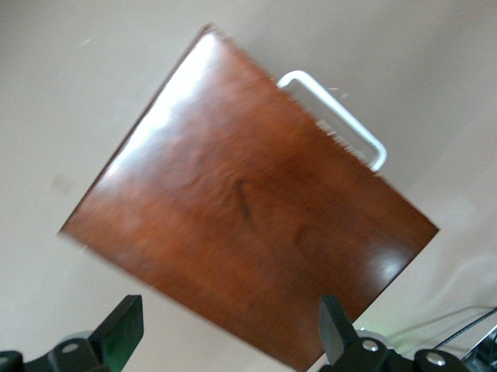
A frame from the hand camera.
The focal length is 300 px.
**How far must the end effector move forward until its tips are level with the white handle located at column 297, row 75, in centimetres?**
The white handle located at column 297, row 75 is 20.0 centimetres ahead.

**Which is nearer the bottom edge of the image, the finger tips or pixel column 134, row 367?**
Pixel column 134, row 367 is closer to the bottom edge than the finger tips.

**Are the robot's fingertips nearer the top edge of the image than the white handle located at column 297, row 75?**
No.

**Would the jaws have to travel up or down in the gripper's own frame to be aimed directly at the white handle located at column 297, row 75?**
It's up.

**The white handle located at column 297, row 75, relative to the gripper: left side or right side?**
I'm going with right.

